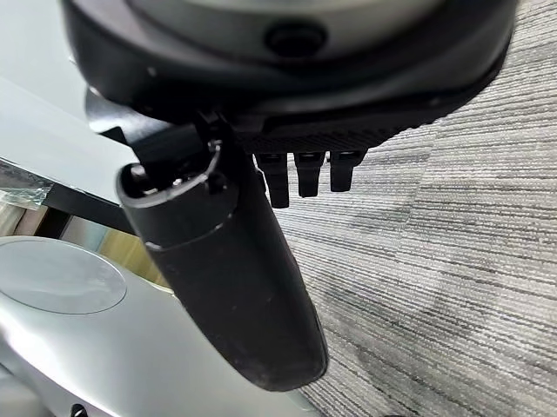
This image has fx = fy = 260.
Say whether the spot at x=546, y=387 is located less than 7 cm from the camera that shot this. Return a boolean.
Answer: false
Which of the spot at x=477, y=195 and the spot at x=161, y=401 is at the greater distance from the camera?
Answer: the spot at x=477, y=195
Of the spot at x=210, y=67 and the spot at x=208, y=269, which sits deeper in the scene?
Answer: the spot at x=208, y=269
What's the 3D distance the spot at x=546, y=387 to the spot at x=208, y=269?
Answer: 17.5 cm
